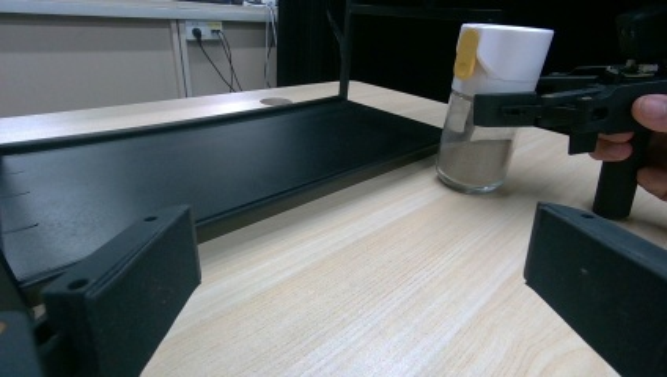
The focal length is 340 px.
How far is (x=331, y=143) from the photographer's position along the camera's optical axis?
33.7 centimetres

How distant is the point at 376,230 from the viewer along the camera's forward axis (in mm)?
228

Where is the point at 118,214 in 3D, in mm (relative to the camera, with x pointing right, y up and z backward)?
(-129, -15, -205)

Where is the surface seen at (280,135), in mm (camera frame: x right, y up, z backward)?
(-53, 55, -351)

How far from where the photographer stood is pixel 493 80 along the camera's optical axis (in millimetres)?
234

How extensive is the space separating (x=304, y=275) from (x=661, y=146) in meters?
0.268

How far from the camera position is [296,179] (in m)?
0.263

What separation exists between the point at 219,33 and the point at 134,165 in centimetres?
162.4

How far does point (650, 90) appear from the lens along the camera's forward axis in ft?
0.695

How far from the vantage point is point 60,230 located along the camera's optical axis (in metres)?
0.188

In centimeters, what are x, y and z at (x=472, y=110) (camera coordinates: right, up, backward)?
(10.3, 5.8, -25.0)

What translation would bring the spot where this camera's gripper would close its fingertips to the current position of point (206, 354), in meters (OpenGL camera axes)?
(-0.061, -0.060, -0.025)

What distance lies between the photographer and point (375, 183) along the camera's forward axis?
29.4 cm

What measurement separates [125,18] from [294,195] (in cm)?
158.8

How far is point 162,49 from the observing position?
153.2 centimetres

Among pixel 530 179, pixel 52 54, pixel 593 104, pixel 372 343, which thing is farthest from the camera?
pixel 52 54

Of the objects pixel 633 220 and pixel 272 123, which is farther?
pixel 272 123

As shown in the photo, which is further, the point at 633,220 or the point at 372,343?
the point at 633,220

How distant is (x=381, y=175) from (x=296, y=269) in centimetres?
14.7

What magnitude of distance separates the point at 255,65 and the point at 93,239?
1.840 meters

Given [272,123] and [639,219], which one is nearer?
[639,219]

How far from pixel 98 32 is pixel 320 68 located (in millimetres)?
925

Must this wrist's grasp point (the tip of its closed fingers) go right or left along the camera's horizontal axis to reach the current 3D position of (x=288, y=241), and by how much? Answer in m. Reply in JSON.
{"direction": "left", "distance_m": 0.037}

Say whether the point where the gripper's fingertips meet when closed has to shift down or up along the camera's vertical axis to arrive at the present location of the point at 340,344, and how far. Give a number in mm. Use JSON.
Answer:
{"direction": "down", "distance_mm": 60}

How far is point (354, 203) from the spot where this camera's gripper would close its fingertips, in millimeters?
146

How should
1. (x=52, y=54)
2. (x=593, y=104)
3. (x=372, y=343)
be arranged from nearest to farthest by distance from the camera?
1. (x=372, y=343)
2. (x=593, y=104)
3. (x=52, y=54)

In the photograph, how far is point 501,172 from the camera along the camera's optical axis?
10.76 inches
